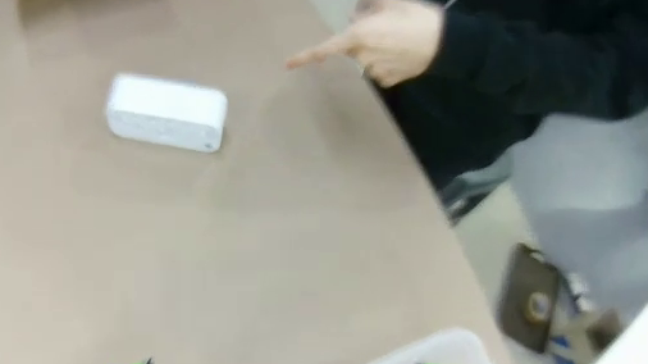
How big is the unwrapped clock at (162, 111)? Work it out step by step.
Actual size ≈ 13.7 cm
Endpoints: (106, 102), (224, 122)
Apparent size = √((224 - 106)² + (122 - 102)²) = 120 px
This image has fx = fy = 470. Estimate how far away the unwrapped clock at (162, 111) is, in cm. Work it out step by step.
Depth = focal length × actual size / apparent size = 470 × 13.7 / 120 = 53.7 cm
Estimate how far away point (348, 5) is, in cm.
190.8
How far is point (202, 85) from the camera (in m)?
0.602
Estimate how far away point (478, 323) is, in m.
0.565
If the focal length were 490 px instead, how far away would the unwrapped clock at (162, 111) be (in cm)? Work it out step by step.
Depth = focal length × actual size / apparent size = 490 × 13.7 / 120 = 55.9 cm
